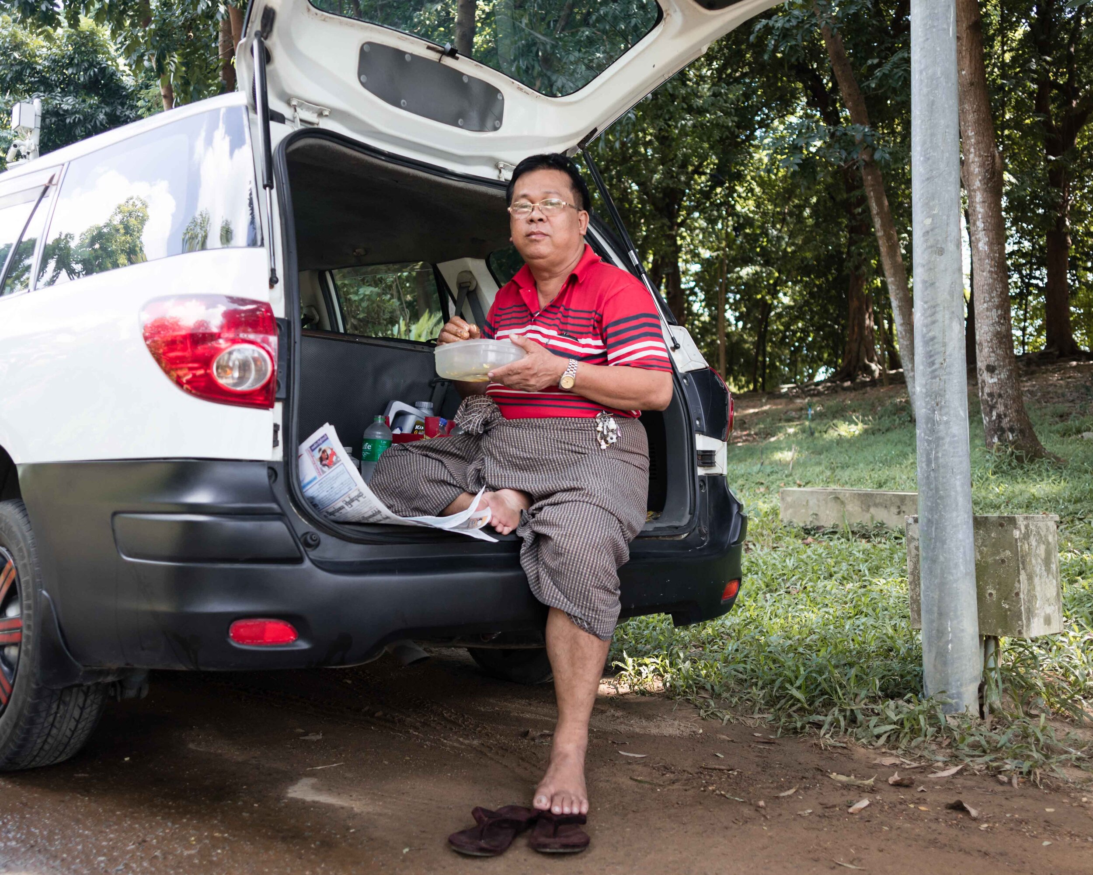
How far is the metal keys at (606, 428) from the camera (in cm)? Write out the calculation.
Edge pixels: (603, 411), (611, 444)
Actual size: about 9.5 cm
Size in pixels = sqrt((611 - 603)^2 + (444 - 411)^2) = 34 px
Focal length: about 950 px
Depth = focal length * actual size / size in pixels = 950 * 9.5 / 34 = 265.4 cm
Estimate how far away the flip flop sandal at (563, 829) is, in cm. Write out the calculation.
Edge pixels: (529, 838), (590, 838)
Actual size: about 13.9 cm
Size in pixels = 590 - 529 = 61 px
Depth = focal length * actual size / size in pixels = 950 * 13.9 / 61 = 216.5 cm
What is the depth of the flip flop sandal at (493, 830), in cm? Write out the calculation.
Edge pixels: (448, 842), (539, 812)
Actual size: about 21.9 cm
Size in pixels = sqrt((539 - 448)^2 + (842 - 812)^2) = 96 px
Depth = focal length * actual size / size in pixels = 950 * 21.9 / 96 = 216.7 cm
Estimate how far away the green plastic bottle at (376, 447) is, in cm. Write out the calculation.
Edge pixels: (382, 415), (366, 481)
Actual size: about 22.5 cm
Size in pixels = sqrt((382 - 366)^2 + (481 - 415)^2) = 68 px
Depth = focal length * actual size / size in pixels = 950 * 22.5 / 68 = 314.3 cm
